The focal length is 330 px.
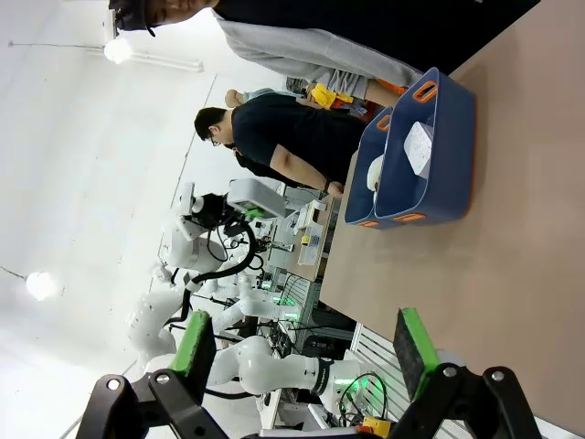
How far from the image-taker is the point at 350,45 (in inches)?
27.34

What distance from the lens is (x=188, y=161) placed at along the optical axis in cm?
444.7

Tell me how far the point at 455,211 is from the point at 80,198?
470.7cm

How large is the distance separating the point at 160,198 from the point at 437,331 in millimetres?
4392

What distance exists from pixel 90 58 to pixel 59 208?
2.30 m

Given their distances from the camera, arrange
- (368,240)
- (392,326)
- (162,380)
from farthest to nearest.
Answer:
(368,240), (392,326), (162,380)

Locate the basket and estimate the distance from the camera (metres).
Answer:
(452,155), 0.488 metres

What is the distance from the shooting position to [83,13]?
10.271 ft

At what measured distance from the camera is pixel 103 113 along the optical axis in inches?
158.61

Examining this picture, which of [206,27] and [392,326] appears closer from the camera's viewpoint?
[392,326]

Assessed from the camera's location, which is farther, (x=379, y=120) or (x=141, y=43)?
(x=141, y=43)

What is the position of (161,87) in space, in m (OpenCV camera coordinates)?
(-1.945, -2.044, 4.320)

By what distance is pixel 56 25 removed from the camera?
125.45 inches

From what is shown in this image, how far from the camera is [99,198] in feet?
13.19

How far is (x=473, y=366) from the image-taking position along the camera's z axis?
0.38m

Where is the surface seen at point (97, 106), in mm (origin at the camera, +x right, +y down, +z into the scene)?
(-2838, -1730, 3988)

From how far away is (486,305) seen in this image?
0.40 m

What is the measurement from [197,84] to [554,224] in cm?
500.7
